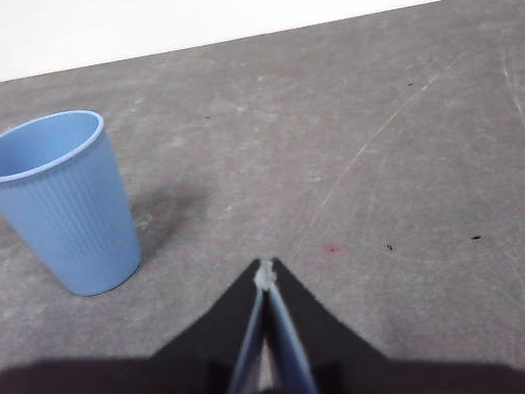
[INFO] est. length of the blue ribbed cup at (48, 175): 11.9 centimeters
